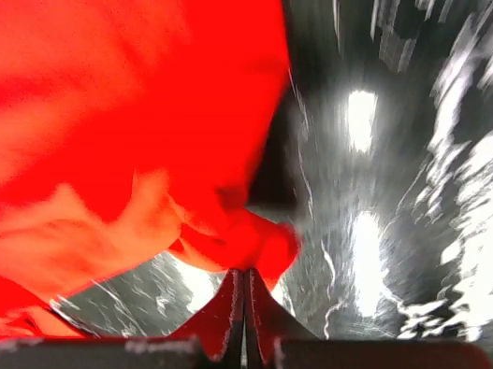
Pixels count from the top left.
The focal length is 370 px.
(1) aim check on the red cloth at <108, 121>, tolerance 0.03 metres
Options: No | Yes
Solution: No
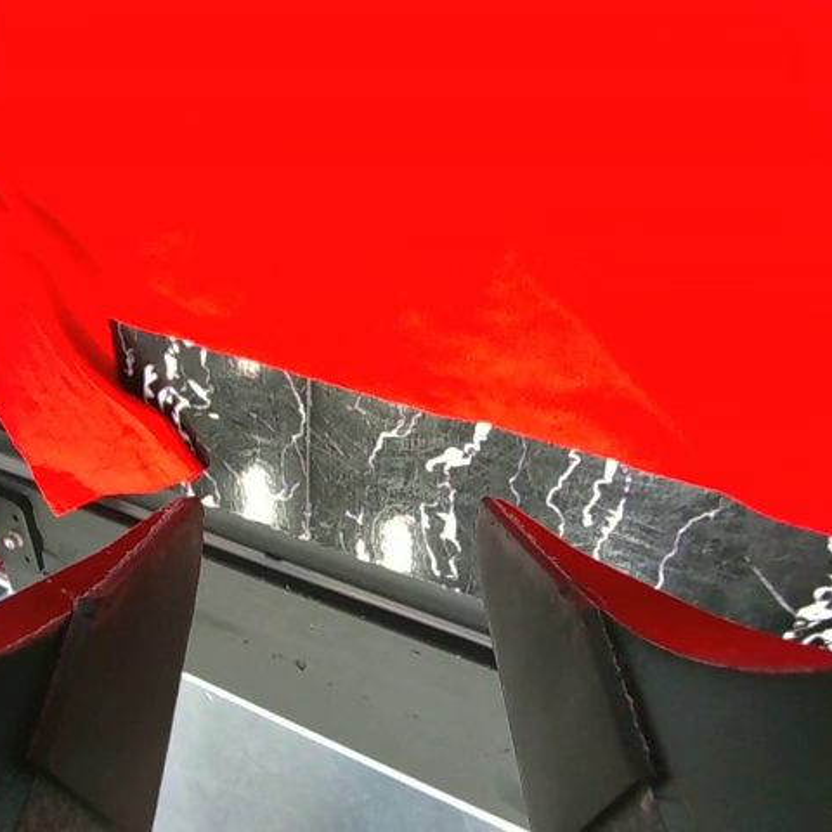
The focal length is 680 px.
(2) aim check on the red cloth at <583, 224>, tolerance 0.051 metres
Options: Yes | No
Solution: No
